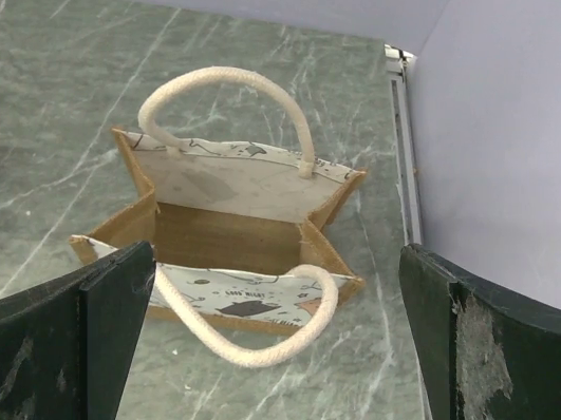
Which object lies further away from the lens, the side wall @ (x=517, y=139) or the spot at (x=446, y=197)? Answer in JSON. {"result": "spot at (x=446, y=197)"}
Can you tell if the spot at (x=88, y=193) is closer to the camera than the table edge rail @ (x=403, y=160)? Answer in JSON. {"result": true}
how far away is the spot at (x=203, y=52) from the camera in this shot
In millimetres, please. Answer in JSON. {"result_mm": 595}
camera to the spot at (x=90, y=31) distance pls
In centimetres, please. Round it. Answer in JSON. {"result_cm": 58}
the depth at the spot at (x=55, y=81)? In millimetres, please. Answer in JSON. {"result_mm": 537}
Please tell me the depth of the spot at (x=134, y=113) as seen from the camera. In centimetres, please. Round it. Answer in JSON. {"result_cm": 53}
